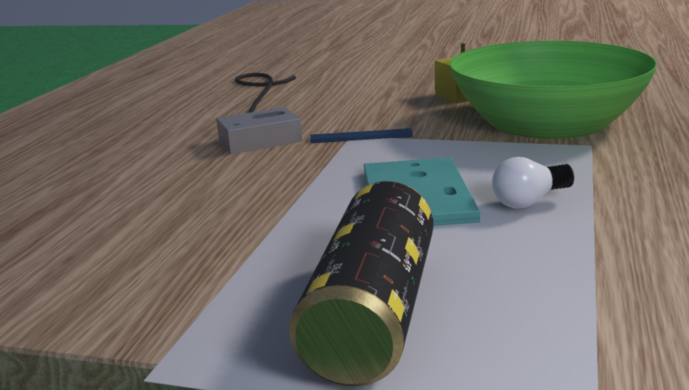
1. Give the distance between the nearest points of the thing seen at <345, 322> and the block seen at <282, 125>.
approx. 9.2 in
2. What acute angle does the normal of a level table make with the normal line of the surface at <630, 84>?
approx. 76°
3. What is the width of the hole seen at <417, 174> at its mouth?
approx. 0.6 in
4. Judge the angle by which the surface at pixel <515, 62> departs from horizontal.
approx. 61°
